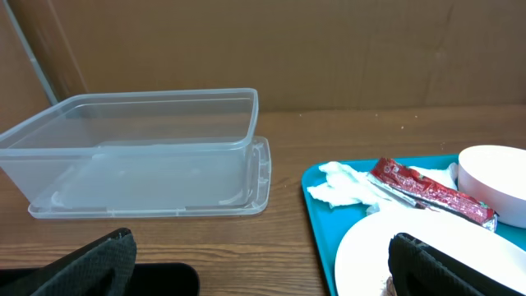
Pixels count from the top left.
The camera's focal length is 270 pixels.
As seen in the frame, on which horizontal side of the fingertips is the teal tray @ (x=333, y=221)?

Right.

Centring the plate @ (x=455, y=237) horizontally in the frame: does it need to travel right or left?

Left.

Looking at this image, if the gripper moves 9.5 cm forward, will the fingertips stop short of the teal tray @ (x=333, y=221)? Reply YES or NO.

YES.

